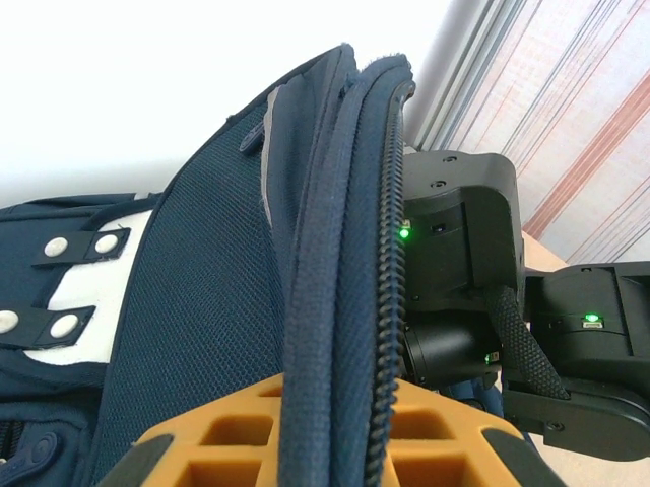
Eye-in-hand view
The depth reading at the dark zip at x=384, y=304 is 6.7 centimetres.
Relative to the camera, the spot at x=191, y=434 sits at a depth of 6.5 centimetres.
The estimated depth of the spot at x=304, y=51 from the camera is 51.6 centimetres.
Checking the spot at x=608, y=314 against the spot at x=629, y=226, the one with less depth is the spot at x=608, y=314.
